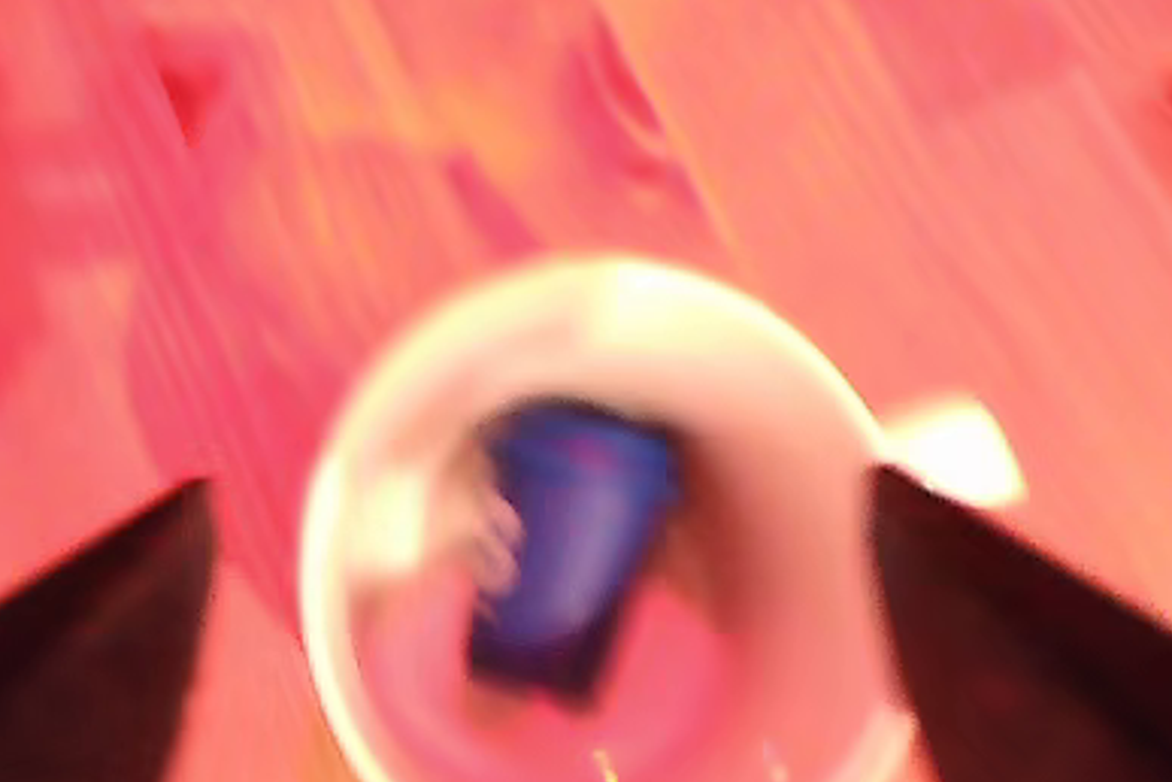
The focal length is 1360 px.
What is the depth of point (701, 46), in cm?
29.6
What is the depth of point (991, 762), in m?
0.101
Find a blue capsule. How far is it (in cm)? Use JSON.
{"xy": [564, 544], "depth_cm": 21.6}
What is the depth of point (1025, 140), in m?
0.295
